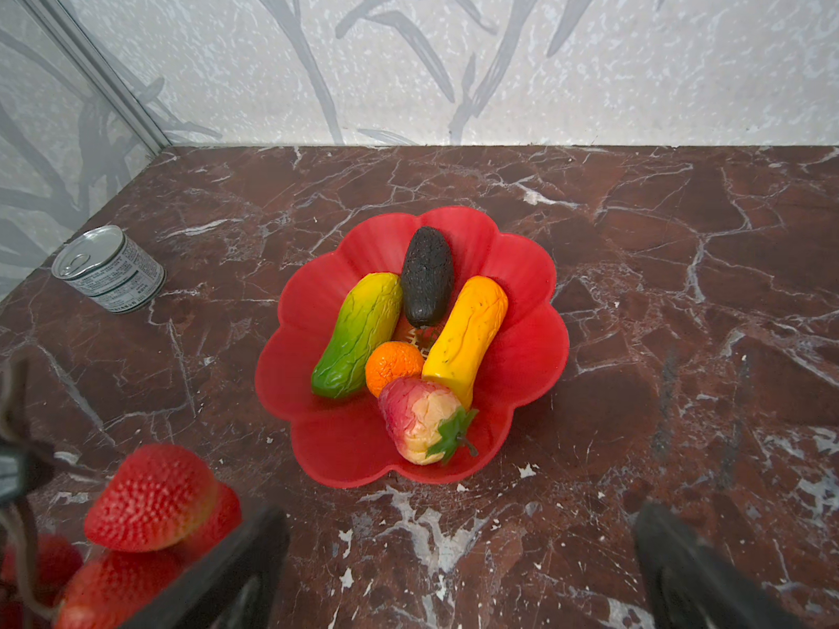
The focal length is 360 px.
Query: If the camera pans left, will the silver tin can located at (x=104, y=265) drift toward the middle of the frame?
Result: Yes.
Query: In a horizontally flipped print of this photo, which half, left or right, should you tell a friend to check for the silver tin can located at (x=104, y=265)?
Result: Right.
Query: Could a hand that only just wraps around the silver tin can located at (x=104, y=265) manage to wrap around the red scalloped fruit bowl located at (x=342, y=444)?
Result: No.
